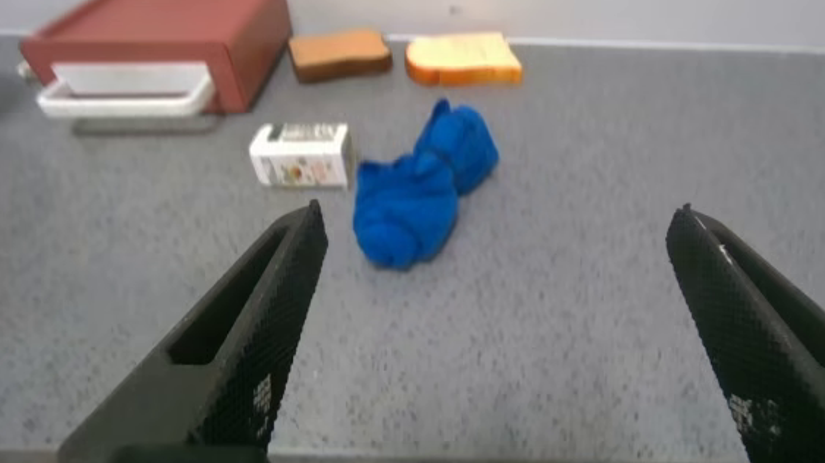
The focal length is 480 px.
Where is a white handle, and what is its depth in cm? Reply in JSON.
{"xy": [93, 91], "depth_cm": 47.6}
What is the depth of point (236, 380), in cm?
7.5
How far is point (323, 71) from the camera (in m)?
0.551
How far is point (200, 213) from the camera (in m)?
0.397
